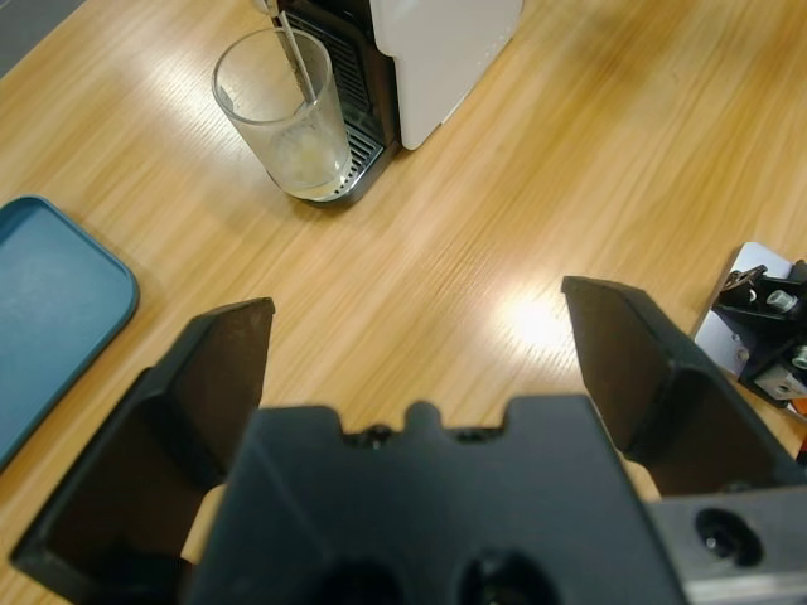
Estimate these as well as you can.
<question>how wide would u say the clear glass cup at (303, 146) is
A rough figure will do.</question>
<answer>The breadth of the clear glass cup at (303, 146) is about 6 cm.</answer>
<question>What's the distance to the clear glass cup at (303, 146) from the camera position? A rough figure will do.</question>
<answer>Along the camera's viewing axis, the clear glass cup at (303, 146) is 24 cm out.</answer>
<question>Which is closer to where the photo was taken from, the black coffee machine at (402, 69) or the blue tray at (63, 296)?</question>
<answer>Of the black coffee machine at (402, 69) and the blue tray at (63, 296), the lower depth value goes to the black coffee machine.</answer>
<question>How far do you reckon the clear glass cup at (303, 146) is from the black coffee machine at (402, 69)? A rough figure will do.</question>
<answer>A straight line from the clear glass cup at (303, 146) to the black coffee machine at (402, 69) would be 8 cm long.</answer>
